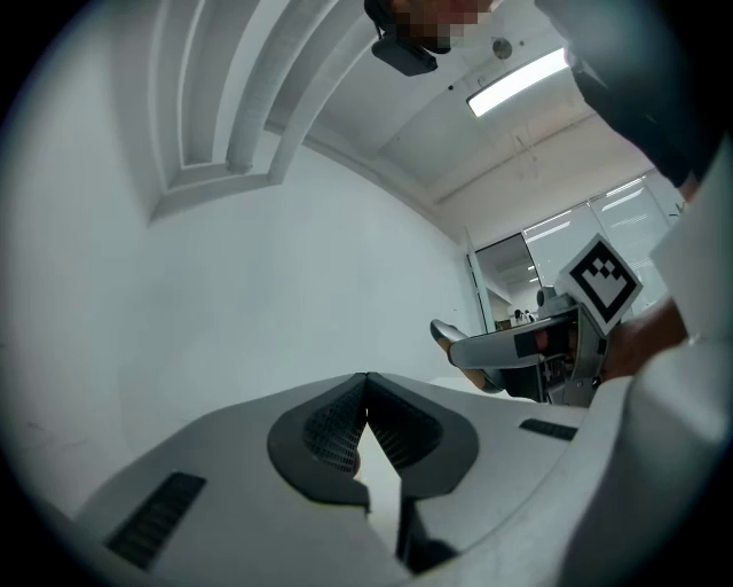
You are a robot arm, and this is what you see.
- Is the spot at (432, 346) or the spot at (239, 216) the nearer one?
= spot at (239, 216)
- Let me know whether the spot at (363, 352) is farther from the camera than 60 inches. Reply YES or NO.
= NO
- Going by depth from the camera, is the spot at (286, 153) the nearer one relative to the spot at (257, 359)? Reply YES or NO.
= NO
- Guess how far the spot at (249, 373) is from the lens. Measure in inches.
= 21
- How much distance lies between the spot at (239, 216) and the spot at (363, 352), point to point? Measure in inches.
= 35
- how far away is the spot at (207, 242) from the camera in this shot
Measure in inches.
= 21
